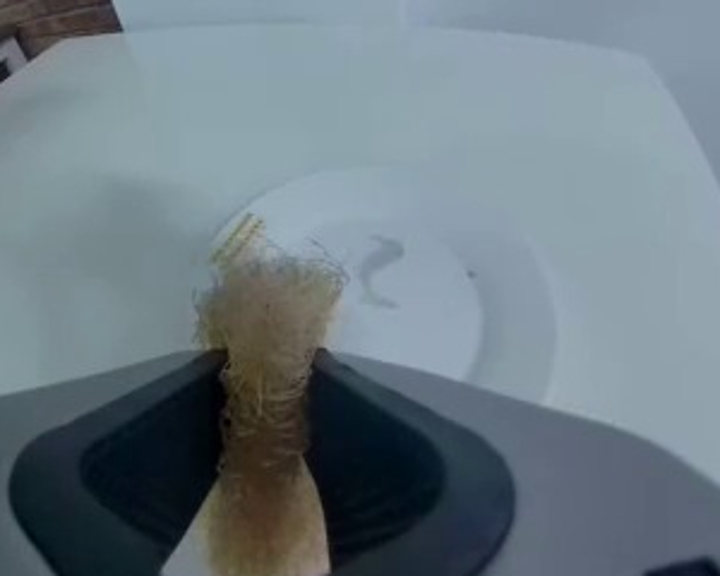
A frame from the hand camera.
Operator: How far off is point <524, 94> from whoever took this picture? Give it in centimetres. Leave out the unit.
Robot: 24.4
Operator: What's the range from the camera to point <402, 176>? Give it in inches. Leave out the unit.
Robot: 8.3
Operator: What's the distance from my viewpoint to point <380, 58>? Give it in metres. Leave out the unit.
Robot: 0.272
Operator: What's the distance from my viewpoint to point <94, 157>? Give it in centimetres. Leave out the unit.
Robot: 22.7
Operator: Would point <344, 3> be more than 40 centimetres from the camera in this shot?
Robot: no
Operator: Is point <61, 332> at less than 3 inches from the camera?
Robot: no
